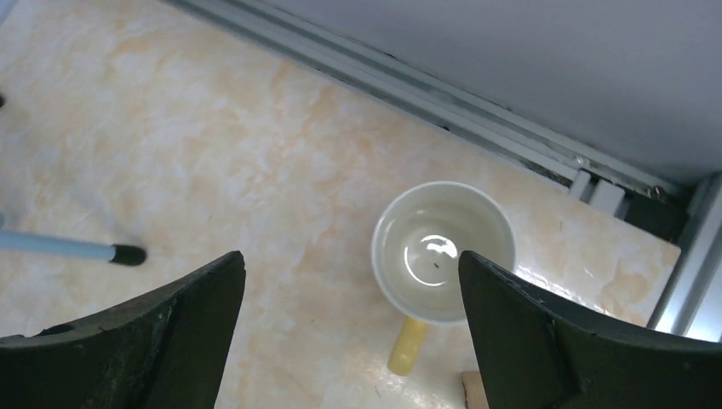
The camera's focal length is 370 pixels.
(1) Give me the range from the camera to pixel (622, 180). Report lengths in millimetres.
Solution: Close to 316 mm.
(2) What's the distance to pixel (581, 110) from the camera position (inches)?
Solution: Depth: 11.2 in.
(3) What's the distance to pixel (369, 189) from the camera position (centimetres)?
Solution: Somewhere near 32.2 cm.
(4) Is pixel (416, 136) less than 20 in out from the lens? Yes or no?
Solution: yes
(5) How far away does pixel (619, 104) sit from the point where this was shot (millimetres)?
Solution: Estimated at 258 mm.
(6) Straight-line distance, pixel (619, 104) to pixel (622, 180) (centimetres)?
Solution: approx 8.8 cm
